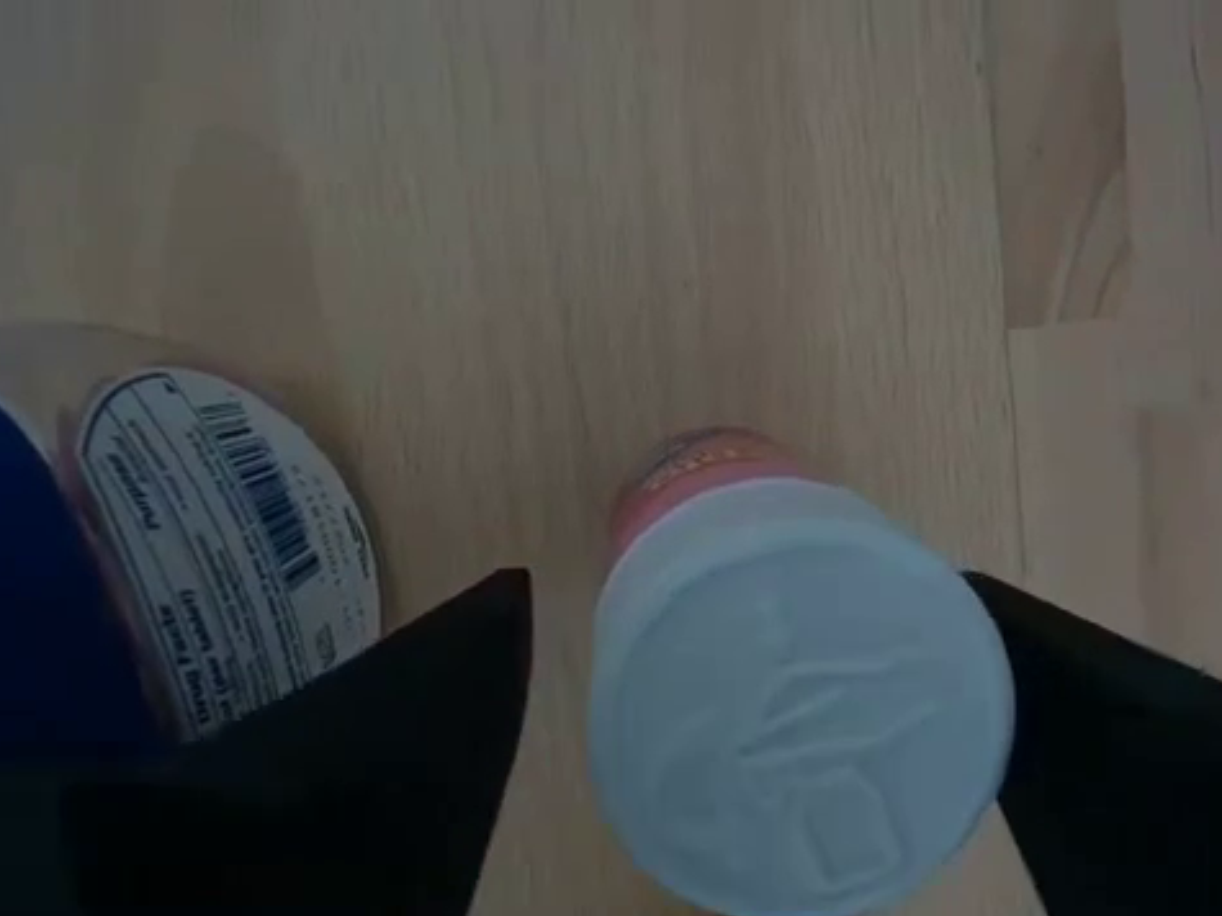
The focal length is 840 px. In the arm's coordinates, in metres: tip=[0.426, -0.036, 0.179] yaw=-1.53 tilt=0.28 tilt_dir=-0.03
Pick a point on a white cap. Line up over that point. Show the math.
White cap: pixel (796, 693)
Where the gripper would land: (756, 615)
Gap right in the image ≈ -0.002 m
Gap up in the image ≈ 0.004 m
Image right, in the arm's axes = (cos(yaw), sin(yaw)) = (cos(-1.53), sin(-1.53)) = (0.041, -0.999)
Image up, in the arm's axes = (-sin(yaw), cos(yaw)) = (0.999, 0.041)
Move = gap right × image right + gap up × image up = -0.002 × (0.041, -0.999) + 0.004 × (0.999, 0.041) = (0.004, 0.002) m
Goal = tip + move = (0.426, -0.036) + (0.004, 0.002) = (0.430, -0.034) m
Length of the move = √(0.004² + 0.002²) = 0.004 m
Lined up before the move (within 0.02 m)? 0.004 < 0.02, so yes
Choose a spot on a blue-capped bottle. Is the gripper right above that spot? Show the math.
Blue-capped bottle: pixel (9, 593)
Where the gripper would land: (756, 615)
Gap right in the image ≈ -0.066 m
Gap up in the image ≈ 0.013 m
Image right, in the arm's axes = (cos(yaw), sin(yaw)) = (cos(-1.53), sin(-1.53)) = (0.041, -0.999)
Image up, in the arm's axes = (-sin(yaw), cos(yaw)) = (0.999, 0.041)
Move = gap right × image right + gap up × image up = -0.066 × (0.041, -0.999) + 0.013 × (0.999, 0.041) = (0.010, 0.066) m
Goal = tip + move = (0.426, -0.036) + (0.010, 0.066) = (0.436, 0.030) m
Length of the move = √(0.010² + 0.066²) = 0.067 m
Lined up (within 0.02 m)? 0.067 ≥ 0.02, so no
